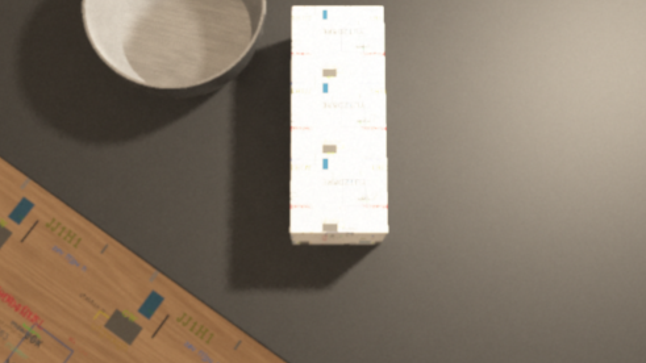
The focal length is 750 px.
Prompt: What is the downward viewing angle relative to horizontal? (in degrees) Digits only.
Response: 77

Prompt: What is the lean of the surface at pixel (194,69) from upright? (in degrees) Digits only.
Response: 90

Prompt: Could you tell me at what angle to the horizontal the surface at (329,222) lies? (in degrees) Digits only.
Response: 0

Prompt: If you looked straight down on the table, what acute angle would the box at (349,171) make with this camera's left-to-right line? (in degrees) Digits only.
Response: 90

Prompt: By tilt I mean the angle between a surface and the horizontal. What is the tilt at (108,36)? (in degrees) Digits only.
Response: 72

